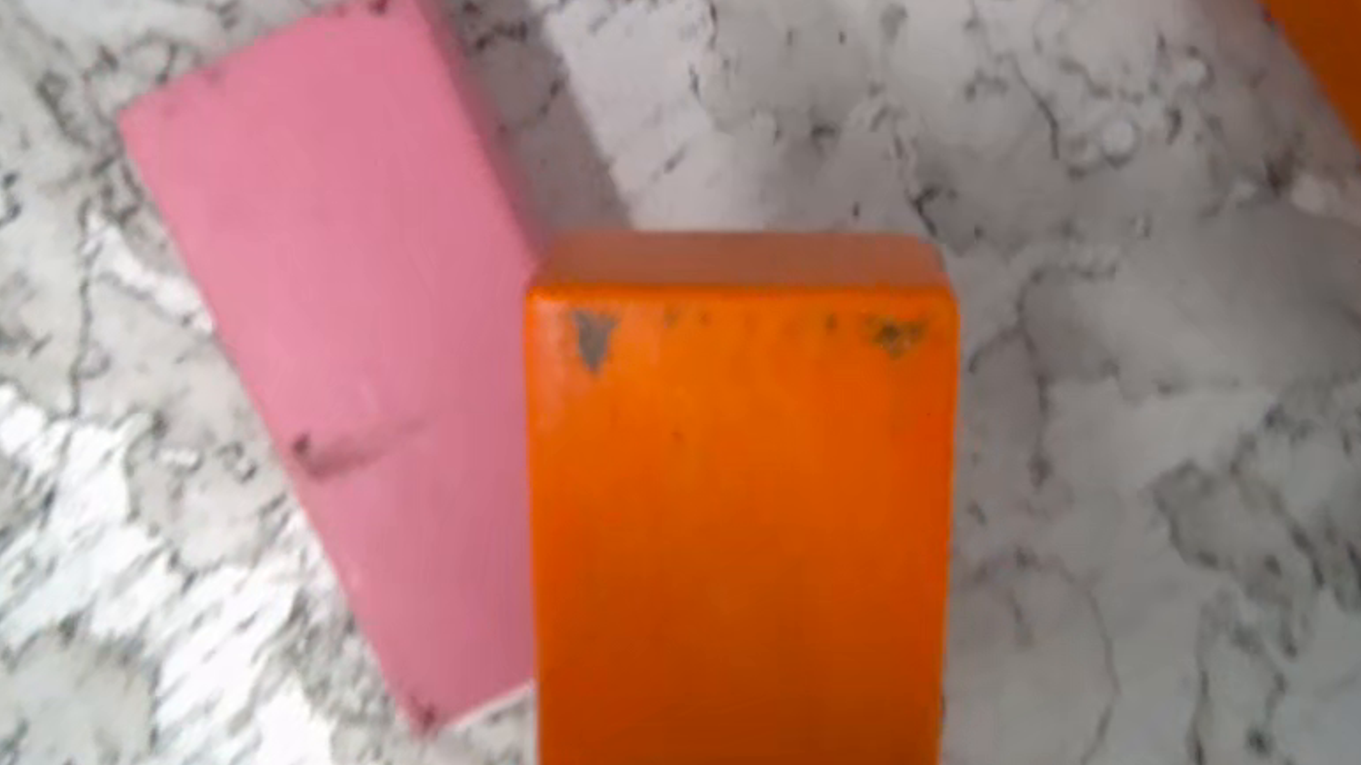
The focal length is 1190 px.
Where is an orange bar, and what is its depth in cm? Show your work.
Position in the image: (735, 366)
Edges: (539, 761), (936, 761)
Size in pixels = 936 - 539 = 397 px
True size ≈ 2.7 cm
Distance = focal length · true size / size in pixels = 1190 · 2.7 / 397 = 8.1 cm
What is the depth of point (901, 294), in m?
0.08
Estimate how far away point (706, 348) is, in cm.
7.5
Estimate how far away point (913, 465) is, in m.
0.08
